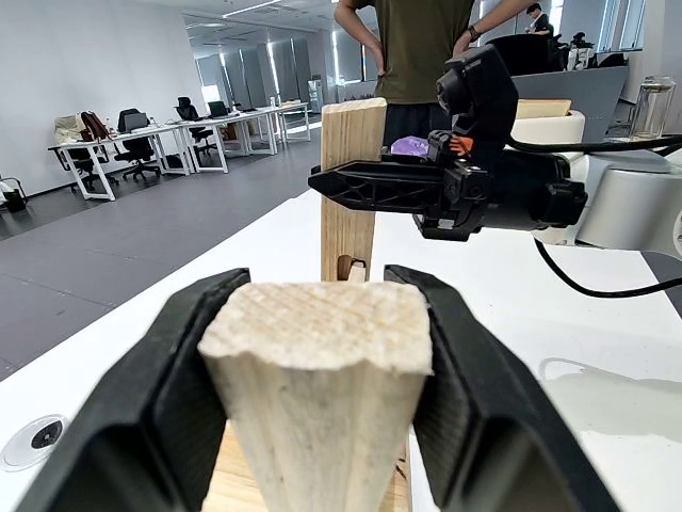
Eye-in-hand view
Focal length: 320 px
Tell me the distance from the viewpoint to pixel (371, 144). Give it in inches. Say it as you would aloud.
seven inches
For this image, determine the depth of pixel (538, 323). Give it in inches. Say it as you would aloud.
fourteen inches
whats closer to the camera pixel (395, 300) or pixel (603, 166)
pixel (395, 300)
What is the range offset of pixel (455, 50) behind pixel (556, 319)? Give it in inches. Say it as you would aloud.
thirty-three inches
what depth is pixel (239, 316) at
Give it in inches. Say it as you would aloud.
three inches
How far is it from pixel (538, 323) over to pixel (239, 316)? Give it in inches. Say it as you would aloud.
fifteen inches
